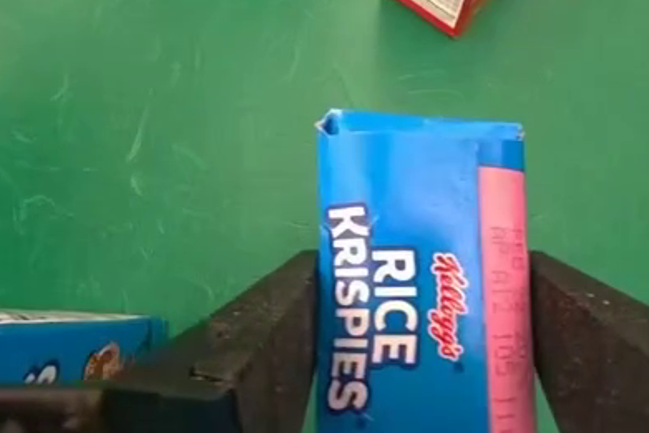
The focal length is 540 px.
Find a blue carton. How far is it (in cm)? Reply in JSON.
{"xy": [425, 370], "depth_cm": 9.0}
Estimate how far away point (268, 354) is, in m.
0.069
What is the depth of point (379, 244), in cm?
9.3
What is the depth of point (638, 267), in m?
0.221
